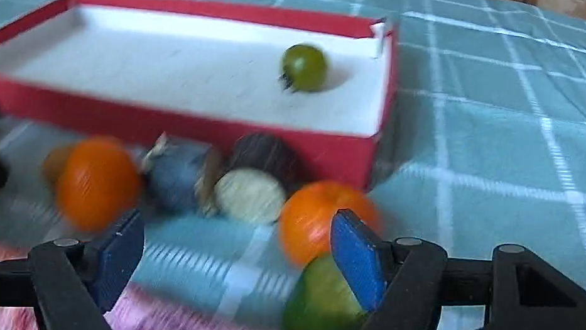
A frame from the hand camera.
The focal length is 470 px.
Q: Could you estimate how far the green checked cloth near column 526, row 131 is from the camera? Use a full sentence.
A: The estimated depth of the green checked cloth near column 526, row 131 from the camera is 29.5 centimeters.
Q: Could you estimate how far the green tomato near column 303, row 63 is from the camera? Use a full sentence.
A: The estimated depth of the green tomato near column 303, row 63 from the camera is 32.2 centimeters.
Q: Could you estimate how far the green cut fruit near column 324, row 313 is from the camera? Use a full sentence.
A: The estimated depth of the green cut fruit near column 324, row 313 from the camera is 14.7 centimeters.
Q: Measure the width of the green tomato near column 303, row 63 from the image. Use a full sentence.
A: To grasp the green tomato near column 303, row 63, the gripper must open about 3.3 centimeters.
